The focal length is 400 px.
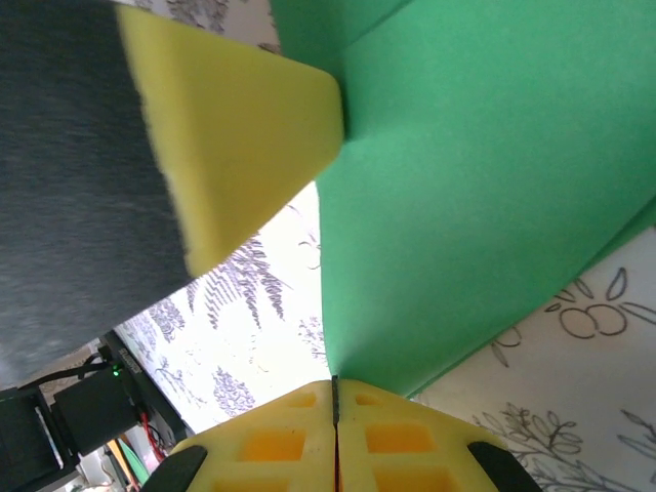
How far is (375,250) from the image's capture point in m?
0.083

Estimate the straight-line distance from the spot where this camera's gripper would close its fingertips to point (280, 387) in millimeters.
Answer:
63

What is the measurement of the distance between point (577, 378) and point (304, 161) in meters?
0.057

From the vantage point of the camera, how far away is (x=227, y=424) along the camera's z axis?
70 millimetres

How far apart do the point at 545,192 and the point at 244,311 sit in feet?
0.381

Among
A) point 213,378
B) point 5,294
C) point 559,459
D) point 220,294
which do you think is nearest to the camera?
point 5,294

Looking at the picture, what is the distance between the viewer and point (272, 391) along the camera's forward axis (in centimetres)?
15.7

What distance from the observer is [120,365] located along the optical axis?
1.238 feet

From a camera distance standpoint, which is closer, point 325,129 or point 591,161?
point 591,161

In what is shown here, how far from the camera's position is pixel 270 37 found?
0.087 meters

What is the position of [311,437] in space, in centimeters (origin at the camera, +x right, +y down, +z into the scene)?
(-0.3, 3.2, 6.6)

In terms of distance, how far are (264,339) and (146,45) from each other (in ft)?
0.375

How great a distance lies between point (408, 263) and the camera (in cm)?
7.8

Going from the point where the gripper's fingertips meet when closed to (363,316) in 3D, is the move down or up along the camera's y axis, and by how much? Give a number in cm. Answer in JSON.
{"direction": "up", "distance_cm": 1.9}

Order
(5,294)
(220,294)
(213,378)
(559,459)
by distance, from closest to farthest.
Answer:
(5,294)
(559,459)
(220,294)
(213,378)

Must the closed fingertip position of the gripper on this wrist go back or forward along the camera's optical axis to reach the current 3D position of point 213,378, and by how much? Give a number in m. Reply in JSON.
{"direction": "forward", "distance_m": 0.115}

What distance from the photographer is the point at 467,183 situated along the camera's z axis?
6.4 cm

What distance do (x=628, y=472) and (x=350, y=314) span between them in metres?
0.057

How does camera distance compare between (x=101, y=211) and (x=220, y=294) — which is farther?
(x=220, y=294)

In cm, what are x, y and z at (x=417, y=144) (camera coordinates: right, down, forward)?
(1.5, -1.7, 6.7)

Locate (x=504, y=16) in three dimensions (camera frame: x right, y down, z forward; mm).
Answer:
(23, -30, 52)

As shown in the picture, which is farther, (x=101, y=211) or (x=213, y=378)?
(x=213, y=378)

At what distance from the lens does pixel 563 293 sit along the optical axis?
6.0 cm

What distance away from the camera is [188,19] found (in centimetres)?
10.8

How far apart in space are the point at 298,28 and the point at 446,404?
0.278 feet

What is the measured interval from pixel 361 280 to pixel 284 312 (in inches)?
1.76

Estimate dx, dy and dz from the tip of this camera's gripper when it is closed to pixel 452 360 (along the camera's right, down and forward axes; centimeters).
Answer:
(2.3, -1.3, -1.4)
